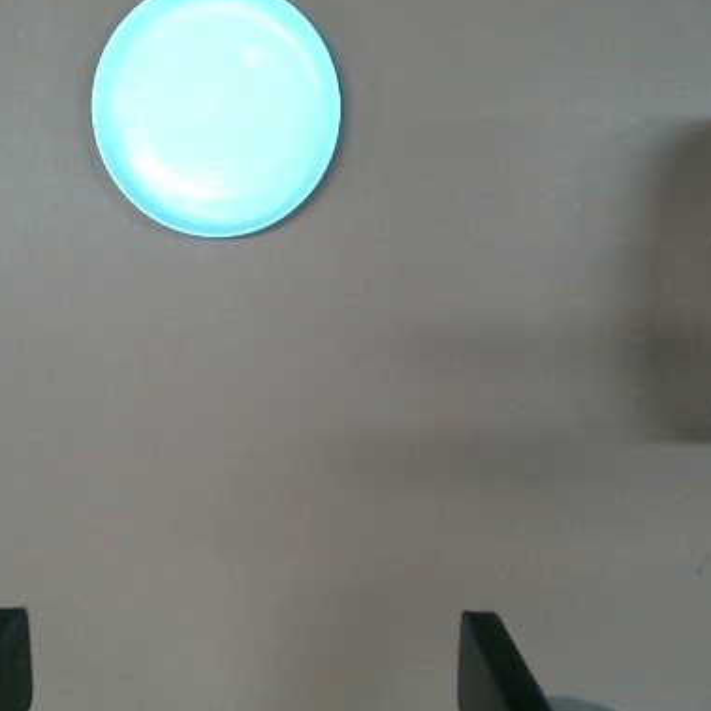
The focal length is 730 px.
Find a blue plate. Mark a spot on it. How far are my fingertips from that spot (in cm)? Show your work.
Where the fingertips would meet: pixel (244, 652), depth ≈ 16.4 cm
Blue plate: pixel (215, 91), depth ≈ 55.1 cm
Ahead = object depth - fingertip depth = 55.1 - 16.4 = 38.7 cm
Right of the fingertips ≈ -4.6 cm
Down from the fingertips ≈ -27.9 cm
Distance = √(ahead² + right² + down²) = √(38.7² + (-4.6)² + (-27.9)²) = 47.9 cm
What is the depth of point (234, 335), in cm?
58.8
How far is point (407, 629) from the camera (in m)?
0.629
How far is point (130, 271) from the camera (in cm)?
58.0
